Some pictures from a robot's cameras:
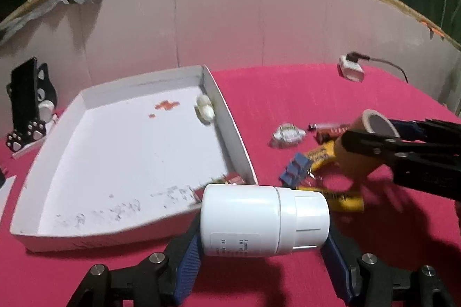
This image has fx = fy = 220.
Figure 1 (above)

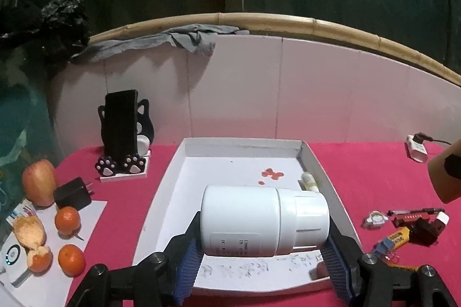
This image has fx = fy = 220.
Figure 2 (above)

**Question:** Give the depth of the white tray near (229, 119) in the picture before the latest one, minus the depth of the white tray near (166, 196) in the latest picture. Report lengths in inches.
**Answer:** -3.0

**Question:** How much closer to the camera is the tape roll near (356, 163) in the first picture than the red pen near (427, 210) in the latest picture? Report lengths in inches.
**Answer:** 5.1

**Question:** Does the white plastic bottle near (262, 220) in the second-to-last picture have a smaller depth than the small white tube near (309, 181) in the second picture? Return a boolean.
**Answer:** true

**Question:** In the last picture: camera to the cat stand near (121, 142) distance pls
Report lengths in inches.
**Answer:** 13.4

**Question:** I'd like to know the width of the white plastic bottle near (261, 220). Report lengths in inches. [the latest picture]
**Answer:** 1.3

